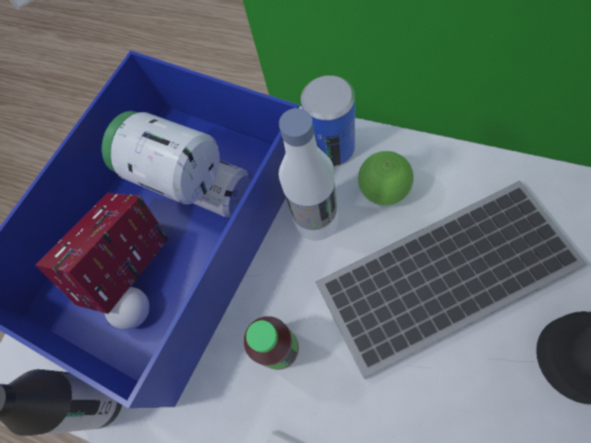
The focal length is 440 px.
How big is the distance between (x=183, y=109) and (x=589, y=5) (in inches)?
28.07

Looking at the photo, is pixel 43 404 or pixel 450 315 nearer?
pixel 43 404

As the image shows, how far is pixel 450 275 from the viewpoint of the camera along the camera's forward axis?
539 millimetres

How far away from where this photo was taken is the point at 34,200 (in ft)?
1.807

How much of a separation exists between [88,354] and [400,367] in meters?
0.388

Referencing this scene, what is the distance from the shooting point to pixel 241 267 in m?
0.567

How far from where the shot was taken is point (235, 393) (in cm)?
53.4

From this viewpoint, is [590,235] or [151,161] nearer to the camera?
[151,161]

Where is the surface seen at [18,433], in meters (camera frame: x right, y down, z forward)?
(-0.264, 0.202, 0.420)

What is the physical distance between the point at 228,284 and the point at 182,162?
16.2 cm

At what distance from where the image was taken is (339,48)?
1.050 meters

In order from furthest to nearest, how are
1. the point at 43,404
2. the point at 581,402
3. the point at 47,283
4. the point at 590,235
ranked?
the point at 47,283
the point at 590,235
the point at 581,402
the point at 43,404

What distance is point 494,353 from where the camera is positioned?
0.515 m

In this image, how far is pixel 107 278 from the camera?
20.36 inches

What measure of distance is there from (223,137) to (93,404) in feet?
1.306

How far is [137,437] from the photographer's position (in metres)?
0.529

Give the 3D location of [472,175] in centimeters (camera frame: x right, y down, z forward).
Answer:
(24.2, -6.3, 60.4)
